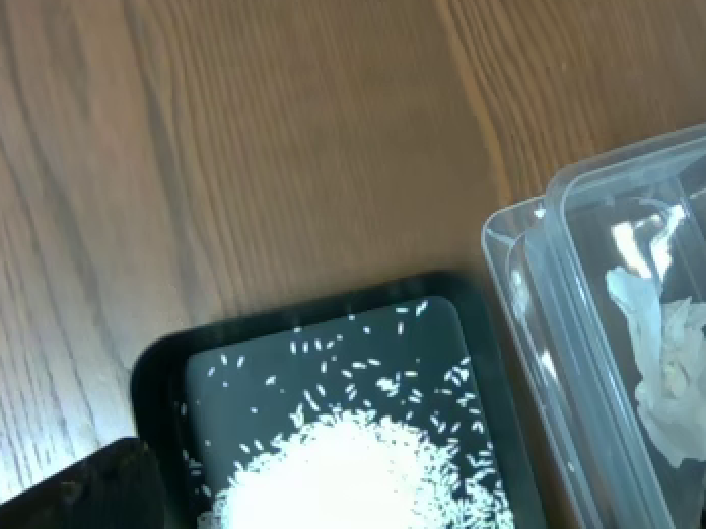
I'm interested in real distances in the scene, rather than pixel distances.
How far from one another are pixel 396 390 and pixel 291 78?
20.4 cm

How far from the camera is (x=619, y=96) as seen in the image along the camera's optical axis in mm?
426

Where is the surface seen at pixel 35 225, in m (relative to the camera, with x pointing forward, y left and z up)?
(0.403, 0.178, 0.023)

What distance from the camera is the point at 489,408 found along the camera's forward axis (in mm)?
386

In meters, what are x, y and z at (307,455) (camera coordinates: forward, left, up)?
(0.382, 0.024, -0.107)

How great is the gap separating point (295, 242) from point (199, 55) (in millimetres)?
132

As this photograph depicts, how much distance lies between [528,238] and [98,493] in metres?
0.345

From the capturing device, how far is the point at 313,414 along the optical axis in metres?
0.386

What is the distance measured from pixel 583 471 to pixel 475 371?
87 millimetres

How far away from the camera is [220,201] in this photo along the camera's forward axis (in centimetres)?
40.7

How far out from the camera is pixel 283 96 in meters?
0.419

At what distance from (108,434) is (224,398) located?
0.063 metres

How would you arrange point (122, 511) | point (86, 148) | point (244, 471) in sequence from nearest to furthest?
point (122, 511)
point (244, 471)
point (86, 148)

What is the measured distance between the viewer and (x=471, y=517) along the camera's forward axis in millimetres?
377

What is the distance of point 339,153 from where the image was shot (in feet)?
1.358

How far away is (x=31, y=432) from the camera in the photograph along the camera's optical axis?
385mm

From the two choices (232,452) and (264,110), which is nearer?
(232,452)

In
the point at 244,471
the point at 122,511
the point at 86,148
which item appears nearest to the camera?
the point at 122,511

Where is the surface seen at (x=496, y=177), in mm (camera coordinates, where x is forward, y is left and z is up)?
(414, -92, 56)

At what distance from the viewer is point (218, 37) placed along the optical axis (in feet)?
1.391

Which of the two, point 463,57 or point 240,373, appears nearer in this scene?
point 240,373

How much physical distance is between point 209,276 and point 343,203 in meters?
0.089
